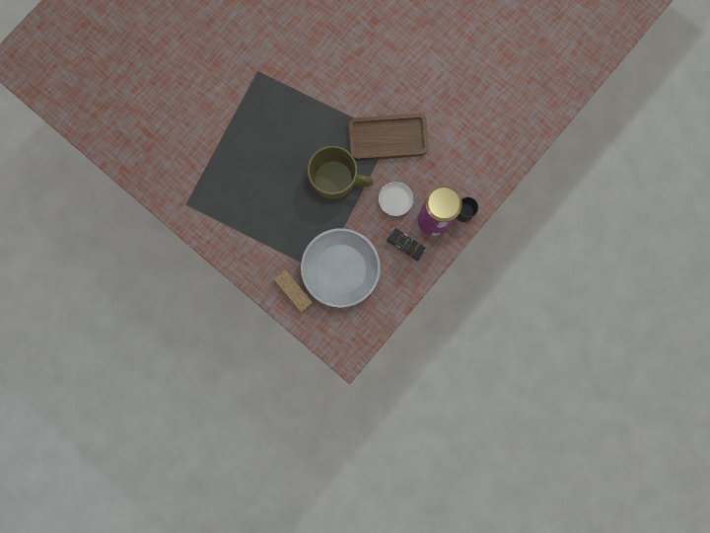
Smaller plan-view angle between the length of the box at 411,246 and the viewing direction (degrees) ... 58
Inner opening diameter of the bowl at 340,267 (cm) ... 11.7
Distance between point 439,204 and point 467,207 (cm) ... 14.7
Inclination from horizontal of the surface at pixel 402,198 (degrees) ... 1
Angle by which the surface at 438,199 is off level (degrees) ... 0
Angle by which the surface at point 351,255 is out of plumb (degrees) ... 90
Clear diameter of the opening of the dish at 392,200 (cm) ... 5.4
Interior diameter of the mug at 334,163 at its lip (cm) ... 7.1
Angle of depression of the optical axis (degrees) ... 83
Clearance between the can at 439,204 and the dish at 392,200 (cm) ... 1.5
